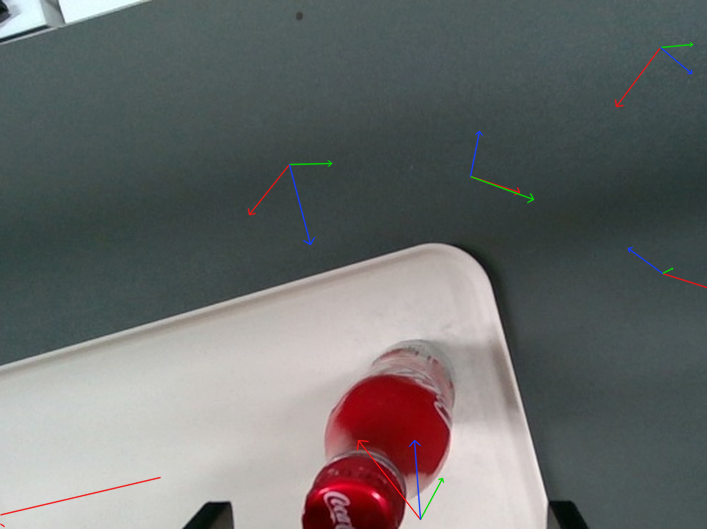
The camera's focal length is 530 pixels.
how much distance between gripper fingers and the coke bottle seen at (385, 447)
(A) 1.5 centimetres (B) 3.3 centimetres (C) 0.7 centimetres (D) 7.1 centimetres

B

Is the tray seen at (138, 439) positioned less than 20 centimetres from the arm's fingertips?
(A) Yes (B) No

B

